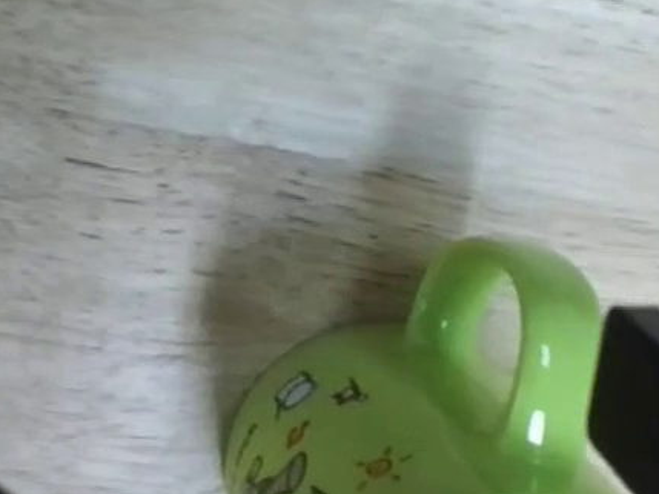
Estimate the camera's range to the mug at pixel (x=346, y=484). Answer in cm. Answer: Around 23.8 cm.
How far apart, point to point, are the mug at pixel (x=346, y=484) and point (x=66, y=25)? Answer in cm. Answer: roughly 12.6 cm
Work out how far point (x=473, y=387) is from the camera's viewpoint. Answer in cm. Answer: Estimated at 26.7 cm.
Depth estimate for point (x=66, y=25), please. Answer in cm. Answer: That's 26.8 cm.
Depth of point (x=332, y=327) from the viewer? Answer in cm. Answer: The depth is 30.6 cm.
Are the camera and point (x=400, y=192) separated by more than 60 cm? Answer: nope
